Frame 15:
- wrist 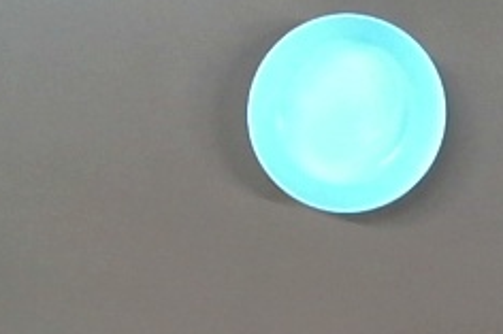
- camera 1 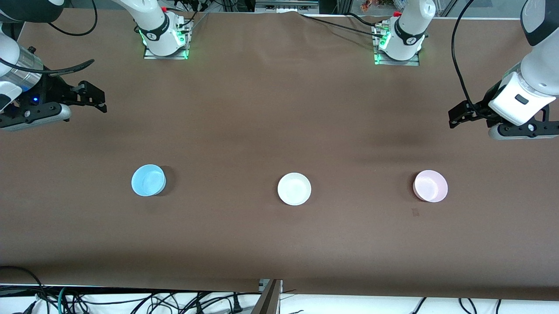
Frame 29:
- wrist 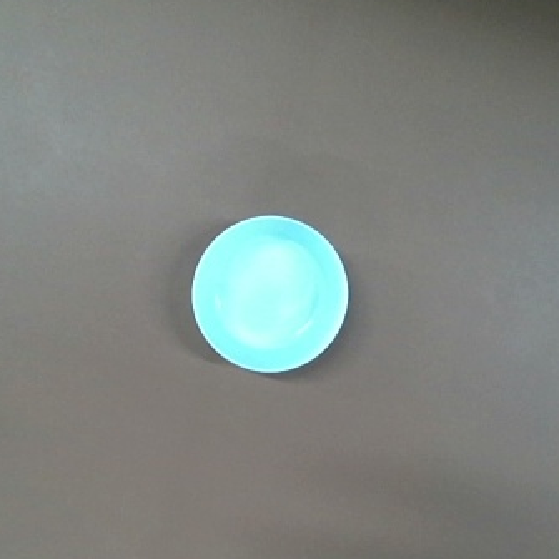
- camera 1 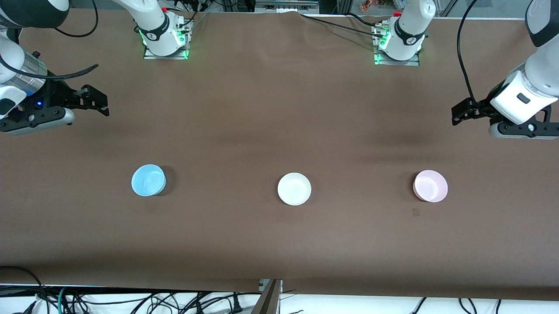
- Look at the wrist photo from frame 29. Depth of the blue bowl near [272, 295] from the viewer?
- 533 millimeters
